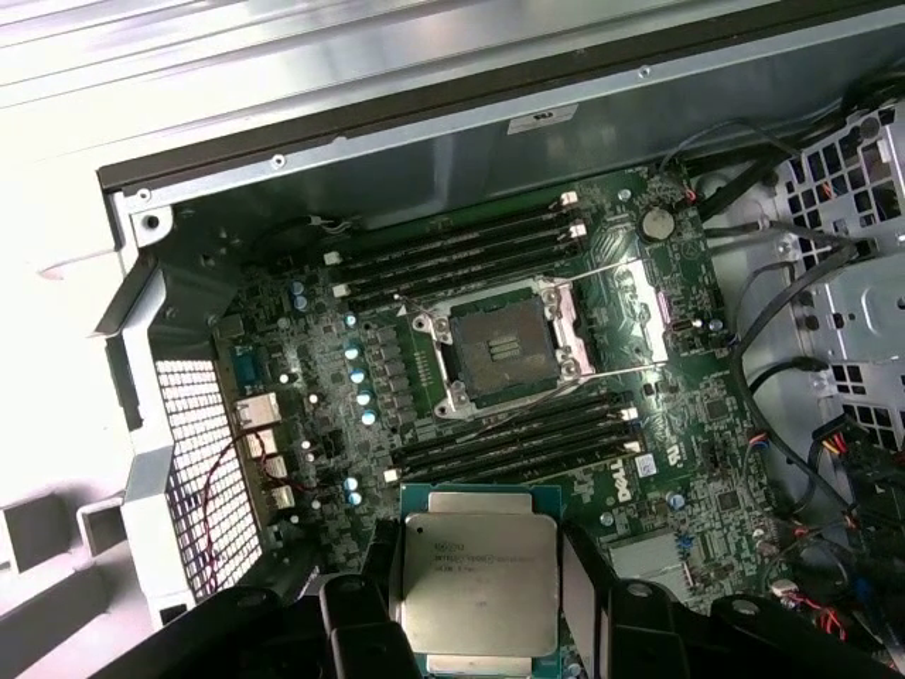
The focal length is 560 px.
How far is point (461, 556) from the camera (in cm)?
15.1
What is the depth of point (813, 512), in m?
0.36
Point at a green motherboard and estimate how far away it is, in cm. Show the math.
Pixel: (529, 338)
Edge pixels: (283, 455), (729, 378)
Apparent size = sqrt((729 - 283)**2 + (455 - 378)**2) = 453 px
Physical size ~ 28.3 cm
Depth = focal length * physical size / apparent size = 560 * 28.3 / 453 = 35.0 cm
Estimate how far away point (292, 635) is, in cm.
9.7
